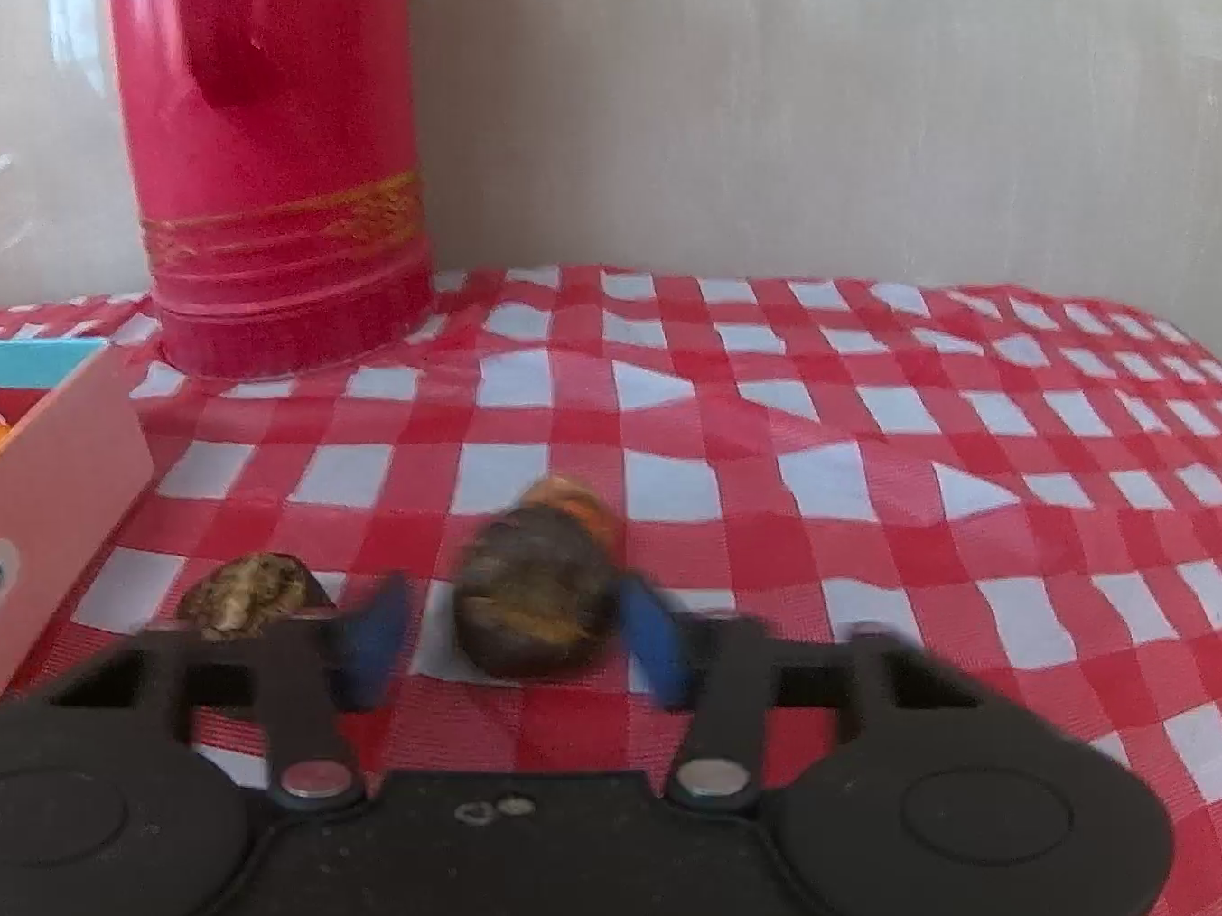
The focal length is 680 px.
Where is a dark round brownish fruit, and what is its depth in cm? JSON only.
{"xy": [536, 582], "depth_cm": 14.3}
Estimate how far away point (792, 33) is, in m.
0.31
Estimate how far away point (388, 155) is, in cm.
27.6
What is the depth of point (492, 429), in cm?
24.3
